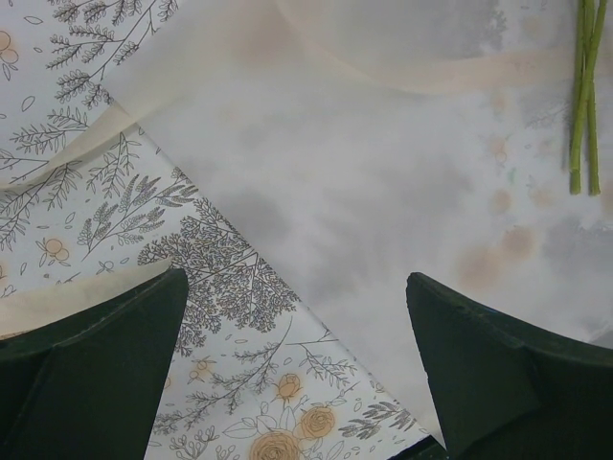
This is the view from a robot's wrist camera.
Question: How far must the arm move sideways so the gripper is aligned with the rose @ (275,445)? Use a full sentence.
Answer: Measured left/right from the fingertips, the rose @ (275,445) sits 1.7 centimeters to the left.

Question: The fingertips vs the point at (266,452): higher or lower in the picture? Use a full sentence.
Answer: The fingertips are higher in the picture.

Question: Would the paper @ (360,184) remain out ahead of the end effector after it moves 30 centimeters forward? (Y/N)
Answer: N

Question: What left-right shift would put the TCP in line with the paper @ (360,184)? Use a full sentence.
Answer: The TCP must translate sideways to align with the paper @ (360,184), by 4.6 centimeters to the right.

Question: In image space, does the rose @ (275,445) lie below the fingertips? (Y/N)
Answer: Y.

